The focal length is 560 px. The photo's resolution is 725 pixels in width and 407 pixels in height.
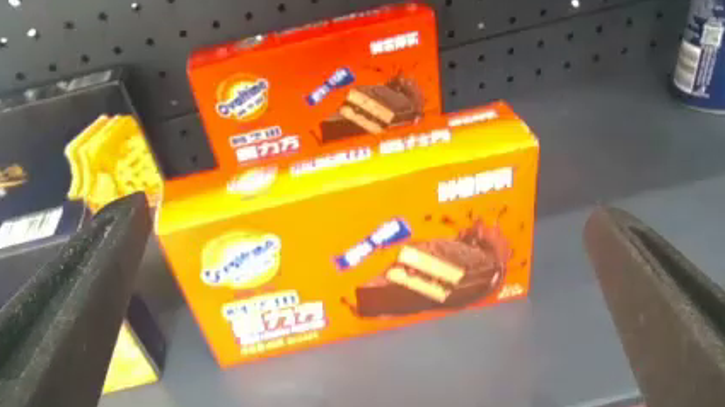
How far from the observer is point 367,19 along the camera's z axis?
1.282 feet

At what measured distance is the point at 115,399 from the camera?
281 millimetres

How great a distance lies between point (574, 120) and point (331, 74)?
0.639 feet

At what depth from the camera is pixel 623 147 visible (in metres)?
0.411

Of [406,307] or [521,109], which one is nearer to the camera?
[406,307]

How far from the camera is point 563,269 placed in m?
0.319

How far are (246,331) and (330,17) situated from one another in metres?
0.246

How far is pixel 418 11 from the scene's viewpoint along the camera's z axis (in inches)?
15.44

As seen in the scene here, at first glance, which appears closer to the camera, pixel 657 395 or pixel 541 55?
pixel 657 395

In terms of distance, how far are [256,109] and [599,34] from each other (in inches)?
11.46

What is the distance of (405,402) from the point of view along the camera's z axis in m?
0.259

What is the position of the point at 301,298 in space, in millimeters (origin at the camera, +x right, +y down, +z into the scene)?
(-30, 47, 269)

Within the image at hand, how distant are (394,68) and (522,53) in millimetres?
128

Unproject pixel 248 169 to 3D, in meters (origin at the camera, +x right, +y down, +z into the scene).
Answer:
(-0.053, -0.015, 0.254)

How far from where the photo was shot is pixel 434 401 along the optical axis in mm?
258

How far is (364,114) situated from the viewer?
41.6 centimetres

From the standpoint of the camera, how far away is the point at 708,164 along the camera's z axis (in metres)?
0.382

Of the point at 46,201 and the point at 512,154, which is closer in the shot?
the point at 512,154

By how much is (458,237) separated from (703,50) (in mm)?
273

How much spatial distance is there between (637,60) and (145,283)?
44.1 cm

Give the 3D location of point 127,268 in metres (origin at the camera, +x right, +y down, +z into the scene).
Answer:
(-0.046, 0.013, 0.106)

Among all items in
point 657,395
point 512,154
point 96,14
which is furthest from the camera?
point 96,14

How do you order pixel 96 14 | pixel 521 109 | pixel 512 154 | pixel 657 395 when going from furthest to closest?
pixel 521 109, pixel 96 14, pixel 512 154, pixel 657 395
